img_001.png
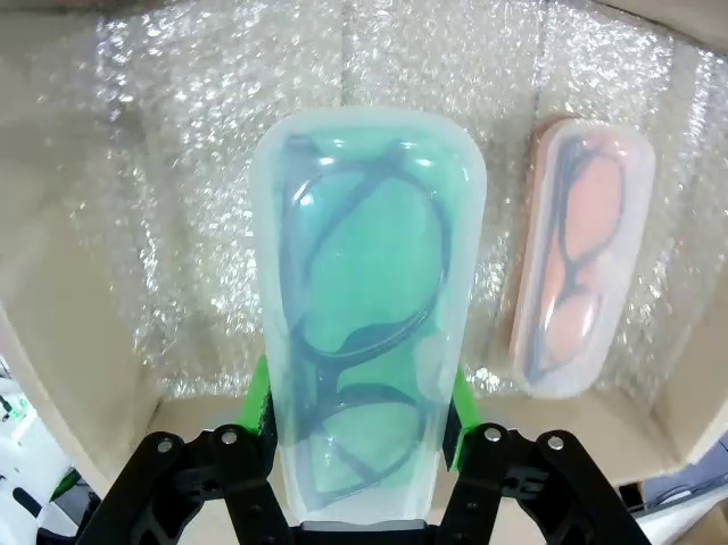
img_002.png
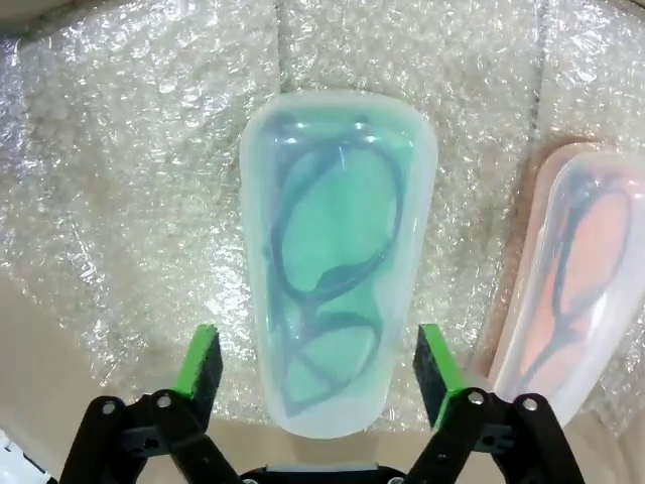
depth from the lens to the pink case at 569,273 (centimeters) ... 12.3
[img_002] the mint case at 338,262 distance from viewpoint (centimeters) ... 14.0
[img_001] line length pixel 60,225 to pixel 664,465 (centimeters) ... 37.3
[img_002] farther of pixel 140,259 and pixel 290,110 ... pixel 140,259
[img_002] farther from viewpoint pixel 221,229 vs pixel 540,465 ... pixel 221,229
